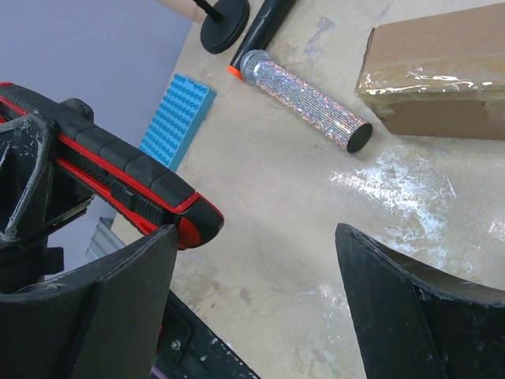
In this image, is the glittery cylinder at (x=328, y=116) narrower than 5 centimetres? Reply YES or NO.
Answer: YES
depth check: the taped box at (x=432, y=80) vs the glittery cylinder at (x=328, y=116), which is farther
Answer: the glittery cylinder
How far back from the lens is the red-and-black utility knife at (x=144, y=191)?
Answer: approximately 14.7 centimetres
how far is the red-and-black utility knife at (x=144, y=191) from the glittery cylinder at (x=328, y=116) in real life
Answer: approximately 25.3 centimetres
